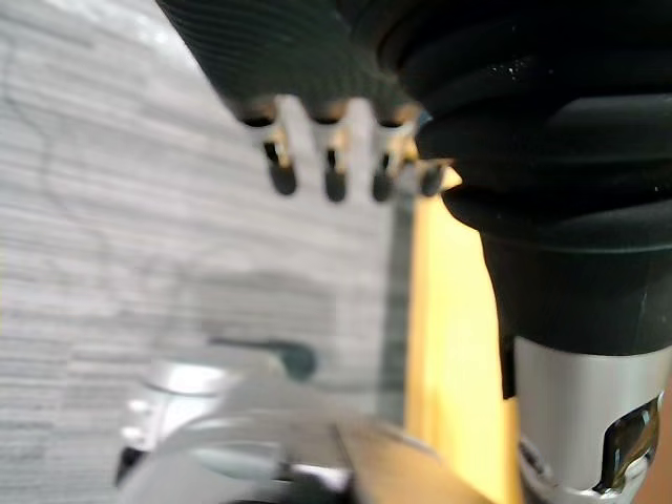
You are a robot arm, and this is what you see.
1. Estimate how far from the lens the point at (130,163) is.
507 millimeters
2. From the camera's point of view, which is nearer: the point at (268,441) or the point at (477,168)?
the point at (477,168)
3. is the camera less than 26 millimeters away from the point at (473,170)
no
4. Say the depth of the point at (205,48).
71 millimeters
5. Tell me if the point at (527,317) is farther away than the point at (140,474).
no
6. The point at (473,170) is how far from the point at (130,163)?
594 millimeters
